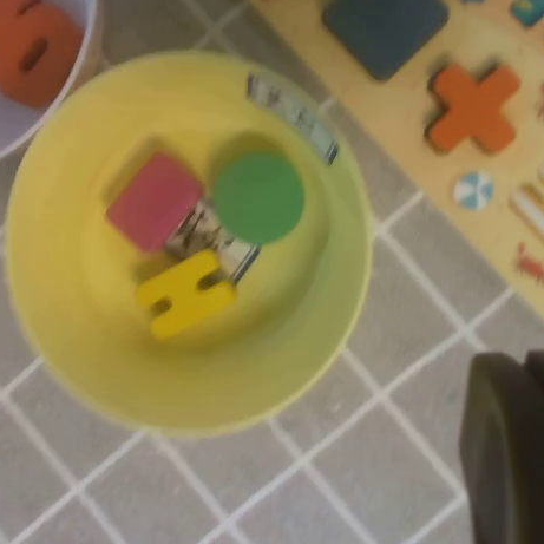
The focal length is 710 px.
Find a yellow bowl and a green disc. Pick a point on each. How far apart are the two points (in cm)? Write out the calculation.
Yellow bowl: pixel (64, 274), depth: about 26.3 cm
Green disc: pixel (260, 197), depth: about 26.1 cm
Offset across the image: about 7.7 cm
Depth offset = 26.3 - 26.1 = 0.2 cm
Total distance = sqrt(offset across the image^2 + depth offset^2) = sqrt(7.7^2 + 0.2^2) = 7.7 cm
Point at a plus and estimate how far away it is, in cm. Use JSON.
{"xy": [473, 104], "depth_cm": 25.2}
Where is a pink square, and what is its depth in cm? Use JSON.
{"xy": [155, 202], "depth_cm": 26.5}
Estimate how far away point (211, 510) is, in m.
0.284
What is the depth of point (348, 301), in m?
0.231
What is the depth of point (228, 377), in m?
0.259
